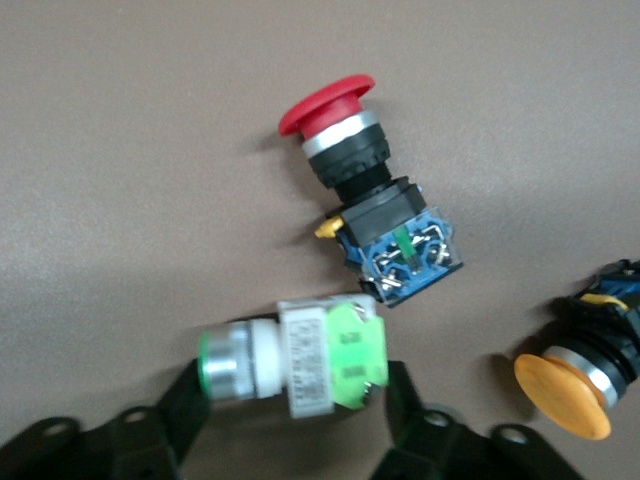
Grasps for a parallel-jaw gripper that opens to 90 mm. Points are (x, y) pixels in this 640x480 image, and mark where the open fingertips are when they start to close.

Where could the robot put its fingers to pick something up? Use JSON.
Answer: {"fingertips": [[288, 232], [448, 293]]}

